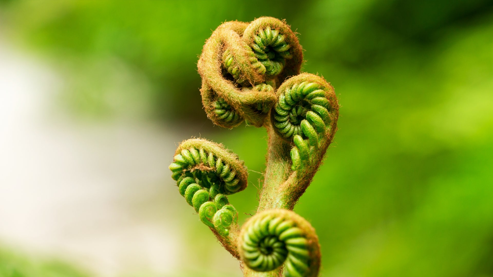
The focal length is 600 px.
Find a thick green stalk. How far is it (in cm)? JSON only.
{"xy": [275, 172], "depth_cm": 15.5}
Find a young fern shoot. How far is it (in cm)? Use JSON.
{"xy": [293, 145], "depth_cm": 15.7}
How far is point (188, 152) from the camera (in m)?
0.157
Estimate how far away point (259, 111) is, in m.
0.153
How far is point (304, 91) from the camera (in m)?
0.148
